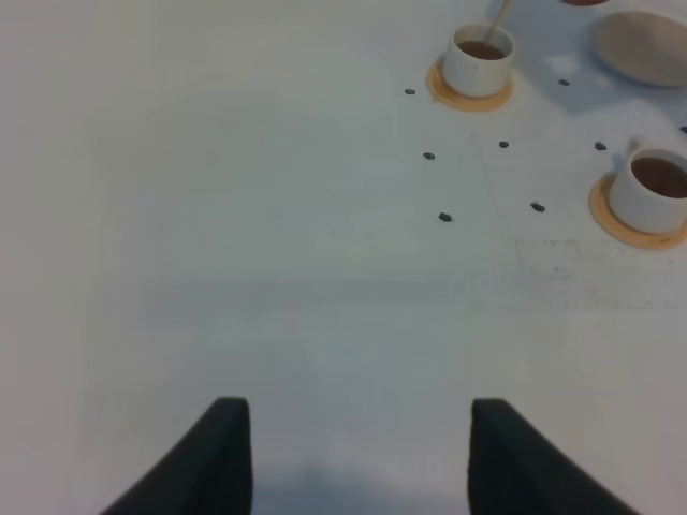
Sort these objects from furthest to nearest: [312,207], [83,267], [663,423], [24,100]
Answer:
[24,100] → [312,207] → [83,267] → [663,423]

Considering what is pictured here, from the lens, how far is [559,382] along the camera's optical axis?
338 mm

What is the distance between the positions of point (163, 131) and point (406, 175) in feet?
0.562

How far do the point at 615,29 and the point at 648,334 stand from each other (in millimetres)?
301

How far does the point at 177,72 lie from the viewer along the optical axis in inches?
19.57

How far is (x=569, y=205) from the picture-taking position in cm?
42.1

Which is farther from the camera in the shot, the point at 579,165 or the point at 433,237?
the point at 579,165

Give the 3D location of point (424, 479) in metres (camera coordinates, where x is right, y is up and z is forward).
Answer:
(0.035, -0.101, 0.303)

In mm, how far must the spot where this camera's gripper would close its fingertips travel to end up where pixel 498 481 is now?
29

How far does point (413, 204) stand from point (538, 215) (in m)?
0.079

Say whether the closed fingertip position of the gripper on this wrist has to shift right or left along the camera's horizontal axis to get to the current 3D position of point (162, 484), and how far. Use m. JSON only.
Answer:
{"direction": "left", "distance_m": 0.029}

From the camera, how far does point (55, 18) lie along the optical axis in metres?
0.536

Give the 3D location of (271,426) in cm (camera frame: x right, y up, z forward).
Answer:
(-3.8, -8.0, 31.8)

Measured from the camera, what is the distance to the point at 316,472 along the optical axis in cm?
30.4

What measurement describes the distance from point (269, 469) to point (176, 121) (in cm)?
26.4

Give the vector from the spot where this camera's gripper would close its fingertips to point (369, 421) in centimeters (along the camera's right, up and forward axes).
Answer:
(0.7, -4.8, 19.7)

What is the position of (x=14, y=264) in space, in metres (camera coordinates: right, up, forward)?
(-0.192, -0.002, 0.376)

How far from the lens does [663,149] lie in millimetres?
400

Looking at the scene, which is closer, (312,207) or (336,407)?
(336,407)

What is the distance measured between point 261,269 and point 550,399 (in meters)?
0.173

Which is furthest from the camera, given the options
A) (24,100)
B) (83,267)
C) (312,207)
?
(24,100)

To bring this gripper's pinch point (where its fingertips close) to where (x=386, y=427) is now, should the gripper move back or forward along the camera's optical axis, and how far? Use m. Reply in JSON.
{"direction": "forward", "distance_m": 0.195}

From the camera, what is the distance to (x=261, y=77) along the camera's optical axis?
0.497 m

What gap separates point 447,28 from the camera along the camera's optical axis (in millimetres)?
547

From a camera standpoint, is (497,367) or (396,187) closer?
(497,367)

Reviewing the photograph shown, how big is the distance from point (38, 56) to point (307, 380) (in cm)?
35.0

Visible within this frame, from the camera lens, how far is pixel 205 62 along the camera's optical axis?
19.94 inches
